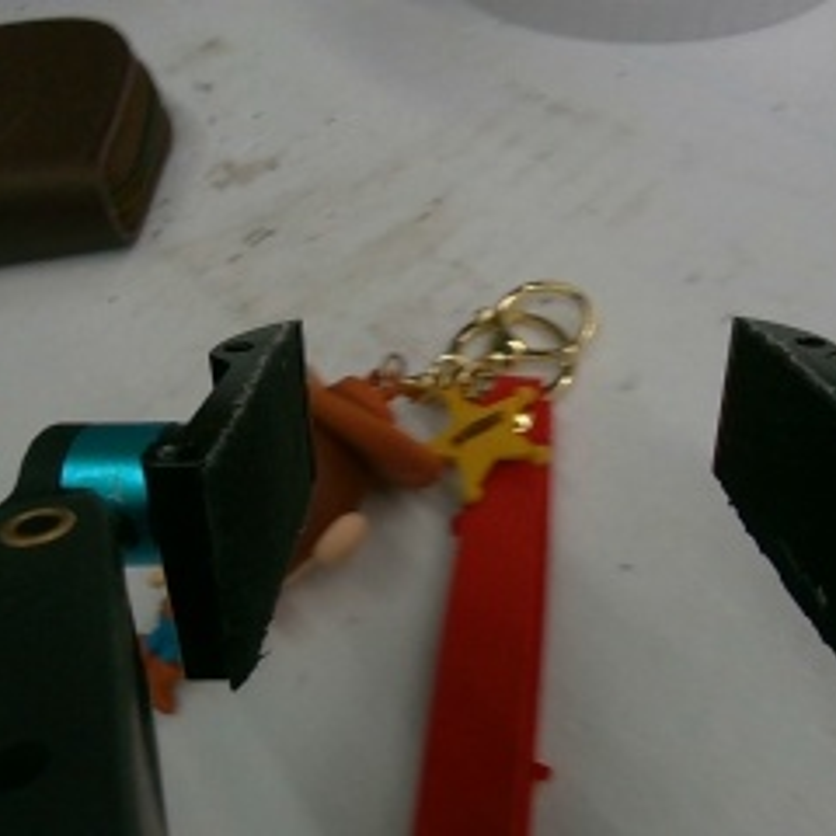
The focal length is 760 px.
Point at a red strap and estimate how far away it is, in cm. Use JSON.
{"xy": [485, 771], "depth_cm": 12.5}
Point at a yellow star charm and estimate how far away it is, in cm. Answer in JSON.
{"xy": [485, 440], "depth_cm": 15.7}
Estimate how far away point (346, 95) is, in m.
0.247
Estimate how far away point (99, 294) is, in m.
0.203
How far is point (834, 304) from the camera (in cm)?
18.3
